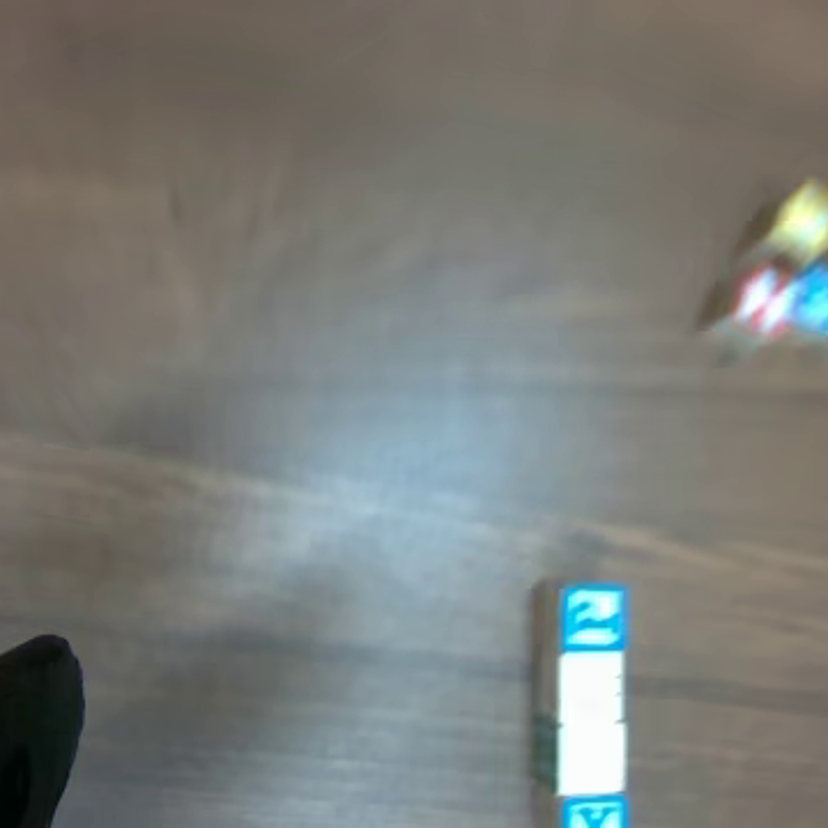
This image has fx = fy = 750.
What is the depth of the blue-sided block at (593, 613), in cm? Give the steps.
Real size ~ 2.8 cm
Edge pixels: (593, 585), (593, 649)
Apparent size = 649 - 585 = 64 px
Depth = focal length * real size / apparent size = 750 * 2.8 / 64 = 32.8 cm
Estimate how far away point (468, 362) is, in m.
0.37
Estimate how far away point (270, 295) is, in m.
0.35
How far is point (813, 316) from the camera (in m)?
0.40
